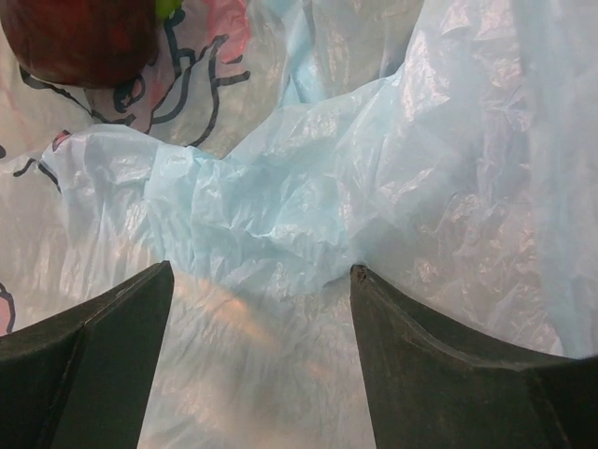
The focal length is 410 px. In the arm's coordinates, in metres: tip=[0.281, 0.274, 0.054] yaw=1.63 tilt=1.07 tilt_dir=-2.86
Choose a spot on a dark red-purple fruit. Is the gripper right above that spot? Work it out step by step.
Dark red-purple fruit: pixel (77, 37)
Going straight down, the gripper lands at: (295, 276)
Error right in the picture: about -0.081 m
Error up in the picture: about 0.103 m
Picture right, in the arm's axes = (cos(yaw), sin(yaw)) = (cos(1.63), sin(1.63)) = (-0.059, 0.998)
Picture up, in the arm's axes = (-sin(yaw), cos(yaw)) = (-0.998, -0.059)
Move = error right * picture right + error up * picture up = -0.081 * (-0.059, 0.998) + 0.103 * (-0.998, -0.059) = (-0.098, -0.087) m
Target = tip + move = (0.281, 0.274) + (-0.098, -0.087) = (0.183, 0.187) m
Length of the move = sqrt((-0.098)^2 + (-0.087)^2) = 0.131 m
Lined up (within 0.02 m)? 0.131 >= 0.02, so no
